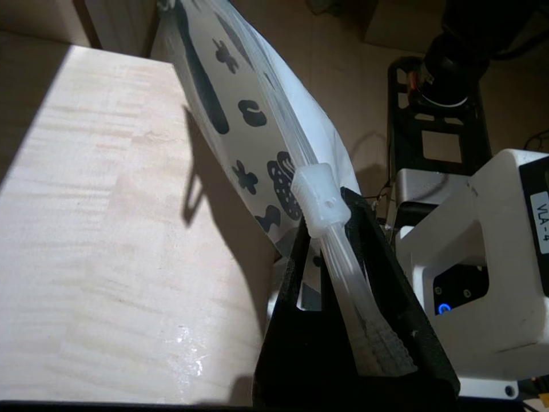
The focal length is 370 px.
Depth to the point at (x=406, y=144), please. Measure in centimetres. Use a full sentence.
In camera coordinates, the point at (x=406, y=144) has a depth of 52.0cm.

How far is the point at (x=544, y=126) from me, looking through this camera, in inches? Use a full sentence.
The camera is separated from the point at (x=544, y=126) by 56.5in.

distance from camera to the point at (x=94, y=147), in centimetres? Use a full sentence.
The camera sees the point at (x=94, y=147) at a depth of 31.1cm.

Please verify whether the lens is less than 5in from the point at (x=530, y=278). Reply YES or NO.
NO

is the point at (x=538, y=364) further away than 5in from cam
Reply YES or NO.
YES

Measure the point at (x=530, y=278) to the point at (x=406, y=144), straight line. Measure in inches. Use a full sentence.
The actual distance between the point at (x=530, y=278) and the point at (x=406, y=144) is close to 13.2in.

